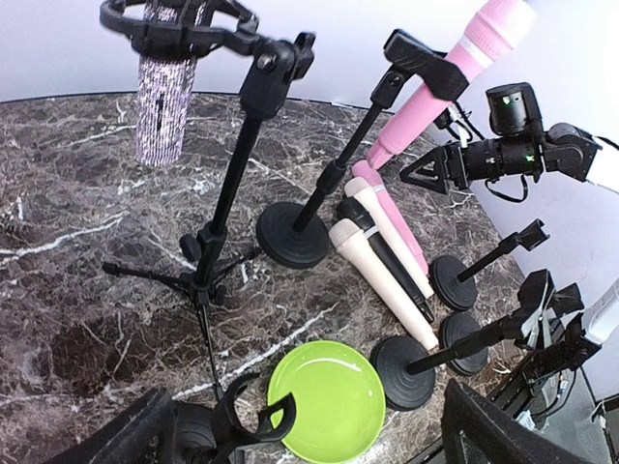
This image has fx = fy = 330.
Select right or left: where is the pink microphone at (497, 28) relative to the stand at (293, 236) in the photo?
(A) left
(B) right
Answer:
B
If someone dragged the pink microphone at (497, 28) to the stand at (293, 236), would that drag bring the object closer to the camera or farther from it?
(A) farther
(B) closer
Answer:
A
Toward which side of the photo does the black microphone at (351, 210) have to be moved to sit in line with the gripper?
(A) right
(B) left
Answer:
B
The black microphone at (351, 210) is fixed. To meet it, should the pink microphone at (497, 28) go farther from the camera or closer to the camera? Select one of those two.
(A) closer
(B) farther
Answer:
B
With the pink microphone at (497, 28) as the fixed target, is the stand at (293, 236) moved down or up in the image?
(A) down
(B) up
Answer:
B
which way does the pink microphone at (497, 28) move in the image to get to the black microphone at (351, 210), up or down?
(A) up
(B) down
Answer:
B
